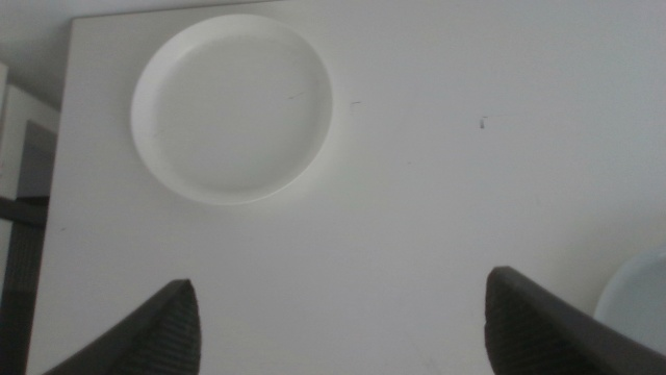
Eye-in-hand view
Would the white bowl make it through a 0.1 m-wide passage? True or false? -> False.
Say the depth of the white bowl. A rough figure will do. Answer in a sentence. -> The depth of the white bowl is 0.44 m.
